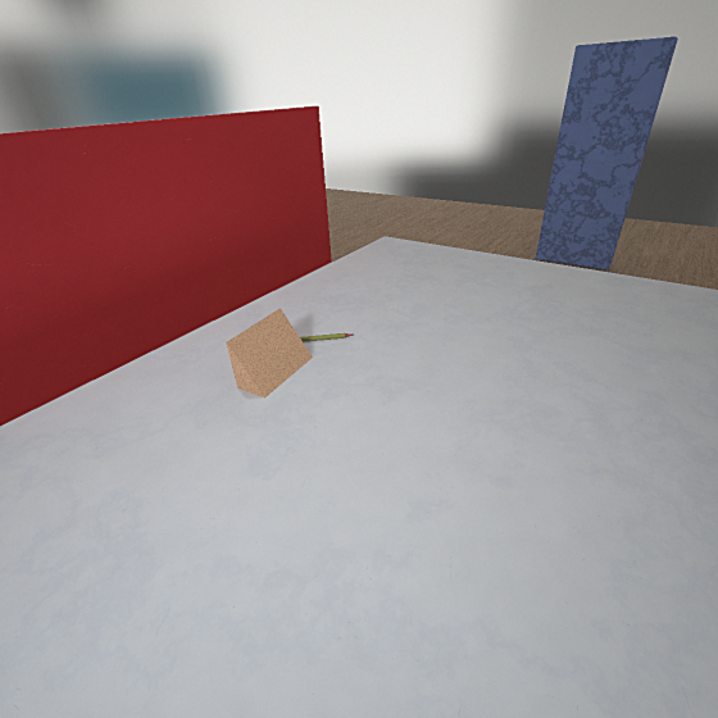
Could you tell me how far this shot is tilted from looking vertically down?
57 degrees.
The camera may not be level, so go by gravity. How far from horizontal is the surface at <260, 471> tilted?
0 degrees.
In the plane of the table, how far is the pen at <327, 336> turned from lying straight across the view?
6 degrees.
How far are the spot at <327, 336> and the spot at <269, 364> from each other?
157 mm.
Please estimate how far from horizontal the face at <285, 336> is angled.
56 degrees.
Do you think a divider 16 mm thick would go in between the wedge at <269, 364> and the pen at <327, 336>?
Yep.
